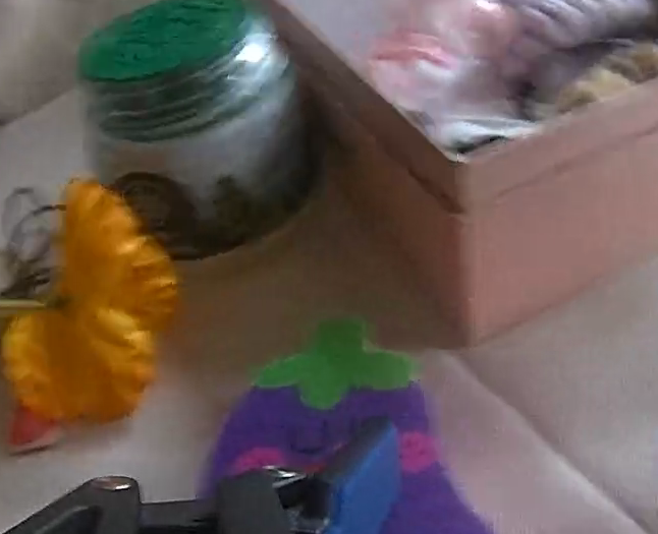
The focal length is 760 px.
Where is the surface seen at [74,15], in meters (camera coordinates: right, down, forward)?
(-0.140, -0.128, 0.375)

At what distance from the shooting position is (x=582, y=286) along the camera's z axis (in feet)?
0.780

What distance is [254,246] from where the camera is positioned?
0.266 meters

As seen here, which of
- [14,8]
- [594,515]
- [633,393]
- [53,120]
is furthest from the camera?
[53,120]

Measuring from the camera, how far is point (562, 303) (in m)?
0.237

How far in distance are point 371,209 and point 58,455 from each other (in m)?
0.135

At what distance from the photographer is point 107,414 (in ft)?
0.766

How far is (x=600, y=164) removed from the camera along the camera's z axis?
20.9cm

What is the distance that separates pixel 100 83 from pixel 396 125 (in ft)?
0.323

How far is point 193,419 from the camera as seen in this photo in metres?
0.232

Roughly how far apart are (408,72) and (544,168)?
107 mm

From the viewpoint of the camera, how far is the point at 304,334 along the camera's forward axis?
0.815 feet

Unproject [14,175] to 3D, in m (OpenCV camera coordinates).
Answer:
(-0.160, -0.044, 0.359)

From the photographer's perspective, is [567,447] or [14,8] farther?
[14,8]

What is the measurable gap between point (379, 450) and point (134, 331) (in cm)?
11.3

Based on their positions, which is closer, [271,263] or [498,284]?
[498,284]

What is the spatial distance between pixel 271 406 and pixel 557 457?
0.078 metres

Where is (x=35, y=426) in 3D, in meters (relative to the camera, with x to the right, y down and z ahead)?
(-0.099, 0.051, 0.235)

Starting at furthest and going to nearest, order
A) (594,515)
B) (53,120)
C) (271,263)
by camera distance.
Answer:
(53,120) > (271,263) > (594,515)

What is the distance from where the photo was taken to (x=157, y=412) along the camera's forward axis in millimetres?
237

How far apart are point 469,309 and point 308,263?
0.072 metres

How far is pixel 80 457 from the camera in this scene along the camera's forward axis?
0.751 feet
